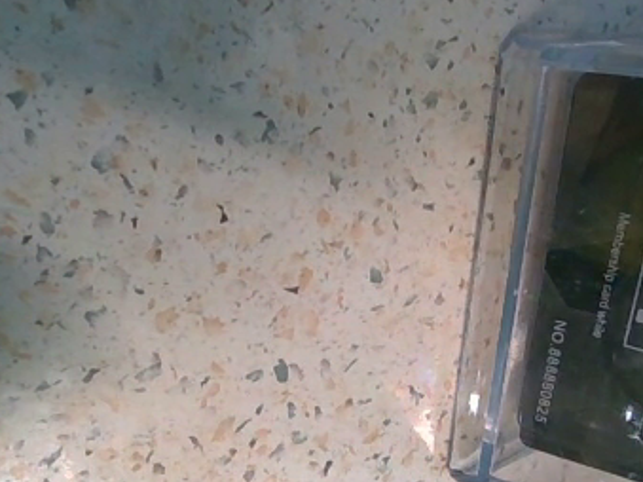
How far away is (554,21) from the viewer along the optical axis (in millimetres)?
156

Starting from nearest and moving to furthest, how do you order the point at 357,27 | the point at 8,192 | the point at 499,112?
the point at 8,192 → the point at 357,27 → the point at 499,112

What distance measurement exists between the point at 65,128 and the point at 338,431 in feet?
0.276

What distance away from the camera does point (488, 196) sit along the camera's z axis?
160 mm

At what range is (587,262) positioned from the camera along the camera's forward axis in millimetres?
159

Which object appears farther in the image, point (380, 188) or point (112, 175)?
point (380, 188)

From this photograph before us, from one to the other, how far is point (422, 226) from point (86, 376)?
7.1cm

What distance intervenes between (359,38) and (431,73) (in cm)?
1.9

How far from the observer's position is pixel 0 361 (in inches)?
4.09

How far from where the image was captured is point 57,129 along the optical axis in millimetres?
100

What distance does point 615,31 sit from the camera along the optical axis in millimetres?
171

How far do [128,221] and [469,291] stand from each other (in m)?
0.084

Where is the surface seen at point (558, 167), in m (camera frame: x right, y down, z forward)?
(0.051, -0.016, 0.159)

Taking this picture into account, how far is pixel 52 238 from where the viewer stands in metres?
0.104

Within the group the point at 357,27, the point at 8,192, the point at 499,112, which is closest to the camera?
the point at 8,192

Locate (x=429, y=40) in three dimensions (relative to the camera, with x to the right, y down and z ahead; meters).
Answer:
(0.020, -0.036, 0.136)

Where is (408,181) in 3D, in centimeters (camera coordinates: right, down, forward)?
(1.7, -1.1, 14.3)

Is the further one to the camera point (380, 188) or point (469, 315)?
point (469, 315)

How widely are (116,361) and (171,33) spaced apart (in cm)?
5.0

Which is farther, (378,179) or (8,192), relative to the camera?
(378,179)

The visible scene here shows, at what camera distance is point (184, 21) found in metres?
0.107

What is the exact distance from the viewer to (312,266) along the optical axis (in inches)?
5.30
